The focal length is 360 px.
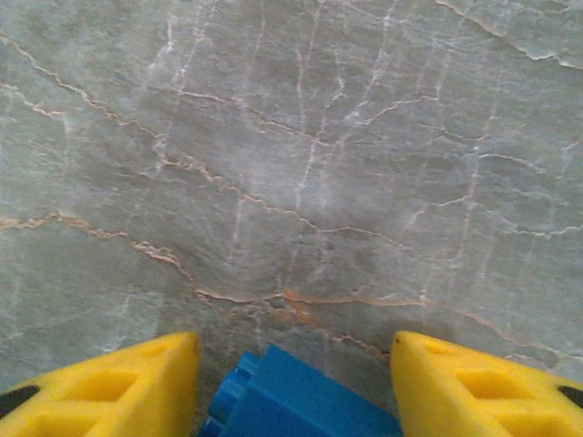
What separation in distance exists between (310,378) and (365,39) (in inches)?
3.75

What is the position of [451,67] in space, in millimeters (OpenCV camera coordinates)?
(45, -43, 103)

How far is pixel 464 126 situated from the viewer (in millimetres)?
101

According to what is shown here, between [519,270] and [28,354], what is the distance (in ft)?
0.46

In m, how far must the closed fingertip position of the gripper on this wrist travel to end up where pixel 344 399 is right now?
0.02

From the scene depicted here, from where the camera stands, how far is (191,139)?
106 mm

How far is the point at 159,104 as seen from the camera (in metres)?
0.11

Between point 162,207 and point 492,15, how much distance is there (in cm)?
11.2

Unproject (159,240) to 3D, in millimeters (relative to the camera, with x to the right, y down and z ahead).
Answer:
(-39, 7, 103)

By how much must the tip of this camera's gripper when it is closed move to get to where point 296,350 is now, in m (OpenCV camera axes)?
(0.000, 0.002, 0.003)

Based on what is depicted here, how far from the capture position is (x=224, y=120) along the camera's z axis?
0.347 feet

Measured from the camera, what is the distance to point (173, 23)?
11.1 cm

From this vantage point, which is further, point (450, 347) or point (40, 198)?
point (40, 198)

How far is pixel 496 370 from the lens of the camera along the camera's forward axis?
0.07 meters

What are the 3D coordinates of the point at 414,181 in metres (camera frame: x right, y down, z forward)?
(0.034, -0.009, 0.100)

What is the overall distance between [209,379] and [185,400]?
17 millimetres

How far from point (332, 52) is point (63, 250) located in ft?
0.33

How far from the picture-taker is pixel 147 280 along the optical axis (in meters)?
0.10

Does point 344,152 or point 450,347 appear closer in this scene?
point 450,347

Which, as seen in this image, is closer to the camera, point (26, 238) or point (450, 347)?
point (450, 347)

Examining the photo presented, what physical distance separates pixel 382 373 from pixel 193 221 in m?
0.07

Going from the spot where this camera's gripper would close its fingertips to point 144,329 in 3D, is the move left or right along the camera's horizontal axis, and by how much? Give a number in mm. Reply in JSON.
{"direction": "left", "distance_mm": 43}

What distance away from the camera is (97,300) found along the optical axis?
10.2 centimetres

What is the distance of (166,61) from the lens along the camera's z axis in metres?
0.11

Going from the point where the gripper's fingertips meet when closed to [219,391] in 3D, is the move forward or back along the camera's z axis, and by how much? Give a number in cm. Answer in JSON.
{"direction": "back", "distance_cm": 2.1}
